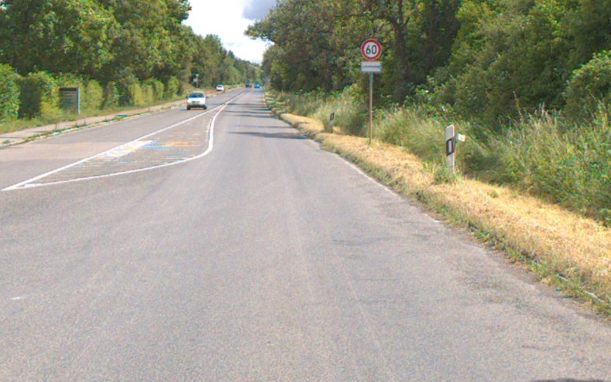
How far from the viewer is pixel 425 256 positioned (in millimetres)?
11557

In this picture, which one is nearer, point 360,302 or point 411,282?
point 360,302

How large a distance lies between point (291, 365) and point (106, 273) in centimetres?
371

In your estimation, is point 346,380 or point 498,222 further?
point 498,222

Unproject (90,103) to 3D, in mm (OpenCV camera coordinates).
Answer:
(-14623, -5661, 79710)

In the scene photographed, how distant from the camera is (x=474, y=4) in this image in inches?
1460

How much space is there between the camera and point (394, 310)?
8719 mm

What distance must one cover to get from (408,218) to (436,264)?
14.1 feet

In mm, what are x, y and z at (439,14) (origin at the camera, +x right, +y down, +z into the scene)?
(5148, -6428, 44924)

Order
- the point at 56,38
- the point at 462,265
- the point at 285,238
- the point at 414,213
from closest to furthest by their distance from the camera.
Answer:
1. the point at 462,265
2. the point at 285,238
3. the point at 414,213
4. the point at 56,38

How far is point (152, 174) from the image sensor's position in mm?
22392

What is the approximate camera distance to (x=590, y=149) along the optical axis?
686 inches

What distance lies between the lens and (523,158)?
20.9 meters

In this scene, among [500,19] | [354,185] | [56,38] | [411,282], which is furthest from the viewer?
[56,38]

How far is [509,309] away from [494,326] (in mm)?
660

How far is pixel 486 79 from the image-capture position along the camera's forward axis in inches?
1252

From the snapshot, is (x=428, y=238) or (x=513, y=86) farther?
(x=513, y=86)

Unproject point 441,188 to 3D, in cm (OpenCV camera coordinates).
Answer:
(198, -4, 1725)

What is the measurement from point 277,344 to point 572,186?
10.5 metres

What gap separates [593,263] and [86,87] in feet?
228

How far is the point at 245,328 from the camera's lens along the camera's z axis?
25.8 ft

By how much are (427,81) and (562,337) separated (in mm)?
37664

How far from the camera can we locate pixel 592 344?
24.9 ft
